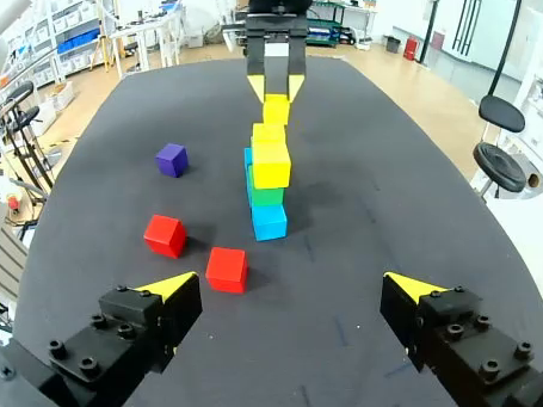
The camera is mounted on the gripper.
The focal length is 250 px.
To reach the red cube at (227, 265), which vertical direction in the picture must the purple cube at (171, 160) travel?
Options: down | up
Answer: down
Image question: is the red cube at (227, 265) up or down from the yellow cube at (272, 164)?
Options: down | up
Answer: down
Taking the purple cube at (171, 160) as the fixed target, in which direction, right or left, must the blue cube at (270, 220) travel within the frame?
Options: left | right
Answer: left
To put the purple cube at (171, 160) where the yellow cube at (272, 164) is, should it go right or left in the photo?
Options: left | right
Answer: right
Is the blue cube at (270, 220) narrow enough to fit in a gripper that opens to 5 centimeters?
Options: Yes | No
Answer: Yes
